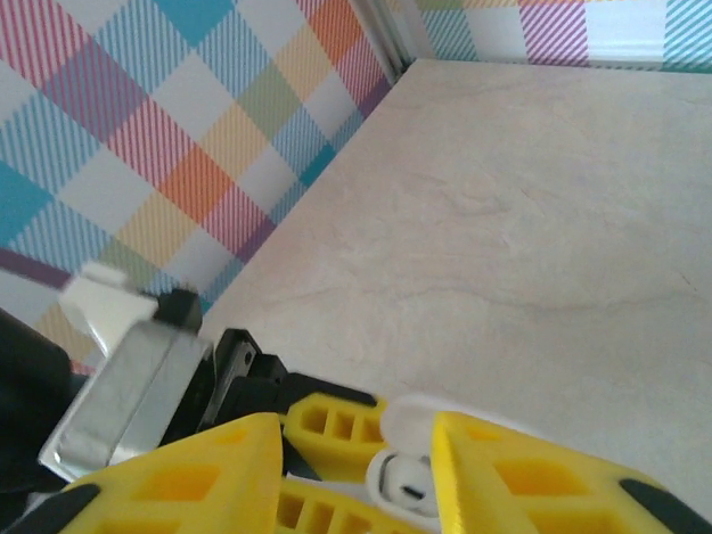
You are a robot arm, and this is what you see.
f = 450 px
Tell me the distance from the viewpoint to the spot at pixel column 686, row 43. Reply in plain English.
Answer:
Approximately 508 mm.
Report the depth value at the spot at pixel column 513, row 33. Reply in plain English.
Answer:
It's roughly 637 mm from the lens.
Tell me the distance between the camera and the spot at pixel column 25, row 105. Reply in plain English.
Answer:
Looks like 490 mm.
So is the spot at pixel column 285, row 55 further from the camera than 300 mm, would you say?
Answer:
Yes
